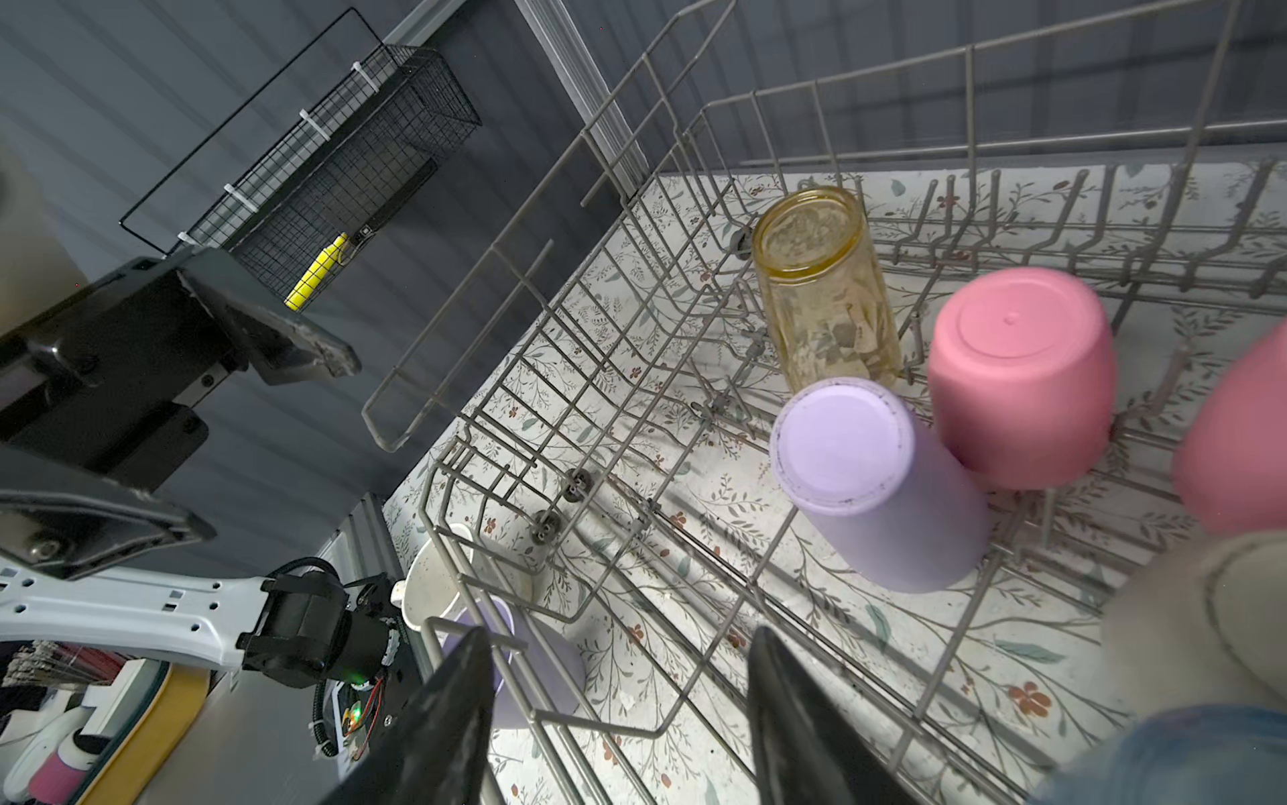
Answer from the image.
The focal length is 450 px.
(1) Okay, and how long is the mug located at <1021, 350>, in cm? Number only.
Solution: 11.3
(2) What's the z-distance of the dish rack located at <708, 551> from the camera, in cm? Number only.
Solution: 34.7
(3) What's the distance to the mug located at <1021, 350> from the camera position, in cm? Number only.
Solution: 19.8
